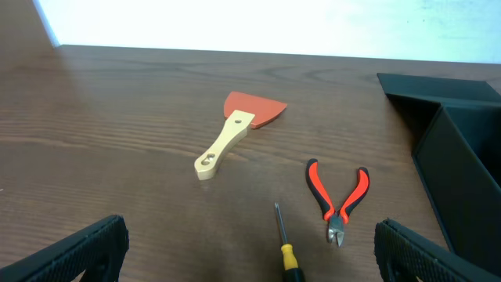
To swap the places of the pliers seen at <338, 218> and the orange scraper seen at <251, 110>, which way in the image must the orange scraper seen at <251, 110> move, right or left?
right
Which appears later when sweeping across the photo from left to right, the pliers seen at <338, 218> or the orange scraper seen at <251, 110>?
the pliers
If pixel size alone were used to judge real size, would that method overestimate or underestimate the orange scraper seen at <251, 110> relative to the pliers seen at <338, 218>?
underestimate
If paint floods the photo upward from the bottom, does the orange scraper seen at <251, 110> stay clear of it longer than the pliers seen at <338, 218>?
yes
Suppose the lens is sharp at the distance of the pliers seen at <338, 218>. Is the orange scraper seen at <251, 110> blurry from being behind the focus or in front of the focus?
behind the focus
